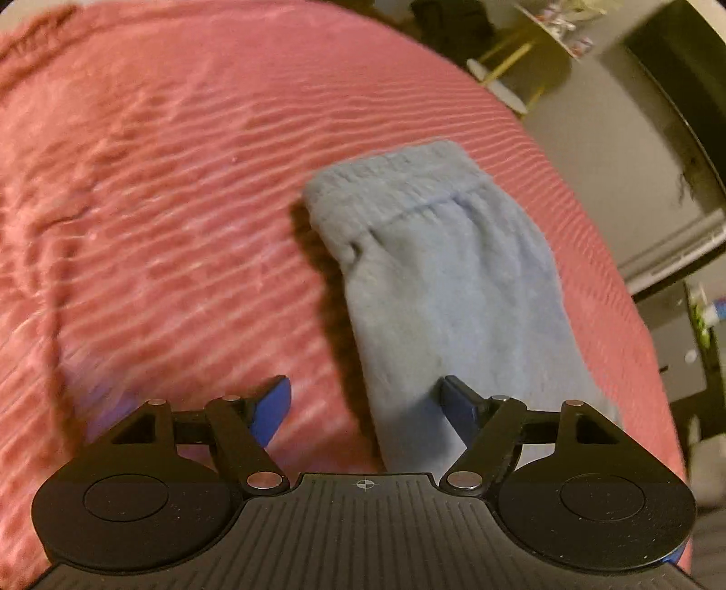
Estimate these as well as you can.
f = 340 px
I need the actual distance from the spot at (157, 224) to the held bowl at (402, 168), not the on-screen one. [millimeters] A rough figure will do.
not visible
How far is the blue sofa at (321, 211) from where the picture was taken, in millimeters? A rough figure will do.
blue sofa not found
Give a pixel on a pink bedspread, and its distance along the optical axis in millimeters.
(182, 204), 157 mm
